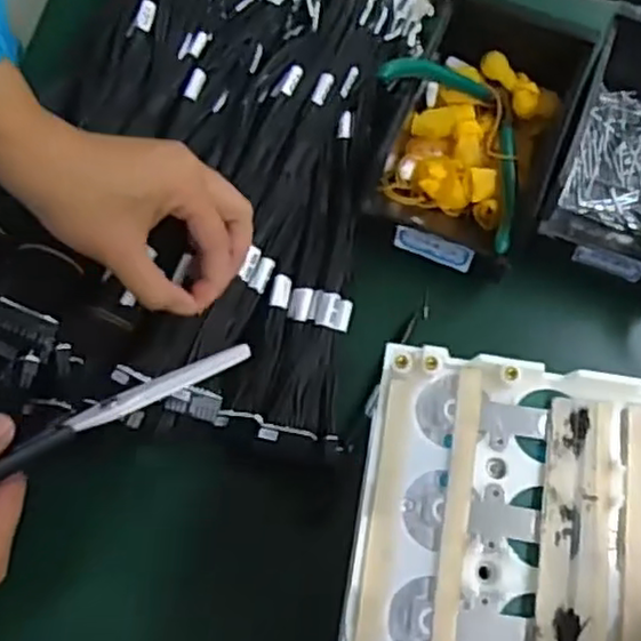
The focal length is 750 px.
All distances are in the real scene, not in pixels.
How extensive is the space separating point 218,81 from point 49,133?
0.161 meters

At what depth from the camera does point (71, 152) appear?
0.374m

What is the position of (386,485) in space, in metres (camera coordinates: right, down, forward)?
(0.029, 0.068, 0.316)

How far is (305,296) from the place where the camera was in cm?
46.7

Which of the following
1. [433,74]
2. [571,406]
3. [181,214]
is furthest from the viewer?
[433,74]

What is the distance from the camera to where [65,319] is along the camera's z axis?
44.1cm

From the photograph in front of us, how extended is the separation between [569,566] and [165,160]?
0.900ft

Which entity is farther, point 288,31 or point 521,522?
point 288,31

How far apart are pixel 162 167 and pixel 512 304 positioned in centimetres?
24.8

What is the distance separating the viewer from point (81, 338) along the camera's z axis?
44.4 cm

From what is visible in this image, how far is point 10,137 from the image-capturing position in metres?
0.360

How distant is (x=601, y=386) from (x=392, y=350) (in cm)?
9.3

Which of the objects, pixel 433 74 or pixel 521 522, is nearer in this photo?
pixel 521 522

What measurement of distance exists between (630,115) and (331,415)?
1.051 ft

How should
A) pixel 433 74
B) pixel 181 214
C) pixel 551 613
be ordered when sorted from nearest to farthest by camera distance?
1. pixel 551 613
2. pixel 181 214
3. pixel 433 74

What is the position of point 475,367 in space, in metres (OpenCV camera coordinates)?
(0.070, 0.020, 0.330)

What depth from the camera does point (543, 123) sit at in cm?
52.2

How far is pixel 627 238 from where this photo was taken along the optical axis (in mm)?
516

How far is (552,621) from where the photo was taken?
0.293 m

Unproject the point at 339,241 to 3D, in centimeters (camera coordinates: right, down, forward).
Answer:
(1.4, -5.1, 47.6)

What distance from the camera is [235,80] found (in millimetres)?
503

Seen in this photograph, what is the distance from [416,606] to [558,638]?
0.056 meters
